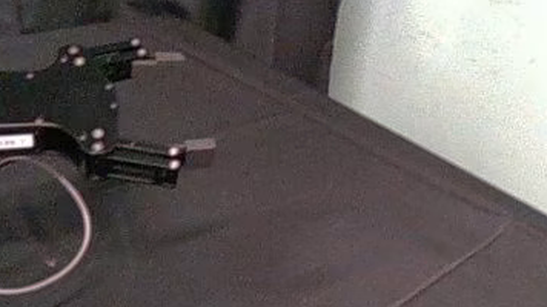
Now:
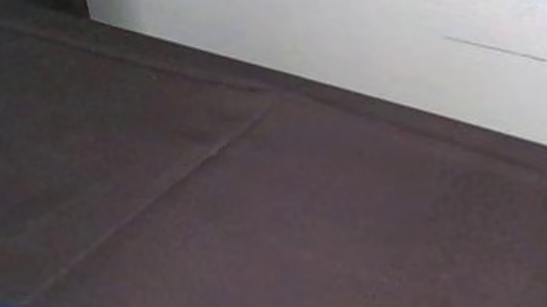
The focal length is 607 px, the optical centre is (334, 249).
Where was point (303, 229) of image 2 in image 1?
out of view
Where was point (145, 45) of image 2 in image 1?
[391, 142]
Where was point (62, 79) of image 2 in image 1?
[323, 162]
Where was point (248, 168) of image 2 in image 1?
[482, 291]
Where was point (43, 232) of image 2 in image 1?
out of view
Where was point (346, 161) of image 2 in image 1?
out of view
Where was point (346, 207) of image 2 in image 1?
out of view
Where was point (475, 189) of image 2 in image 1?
out of view
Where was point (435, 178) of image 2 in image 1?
out of view
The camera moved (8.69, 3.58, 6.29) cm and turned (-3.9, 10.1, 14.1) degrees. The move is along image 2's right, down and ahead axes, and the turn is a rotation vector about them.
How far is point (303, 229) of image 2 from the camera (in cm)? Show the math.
Same point in image 1: out of view, so can't triangulate
Depth by eye ≈ 35.2 cm
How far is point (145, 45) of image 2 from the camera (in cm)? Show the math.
Same point in image 1: (391, 142)
Lens distortion: small
Without the rotation = (391, 142) rotated by (3.9, -10.1, -14.1) degrees = (251, 101)
Parallax in x = 251 - 145 = 106 px
Pixels from centre = 251 - 334 = -83 px
Depth = (focal length × move right - pixels from centre × move ahead) / parallax = (607 × 8.69 - (-83) × 6.29) / 106 = (5274.83 - (-522.07)) / 106 = 5796.9 / 106 = 54.7 cm
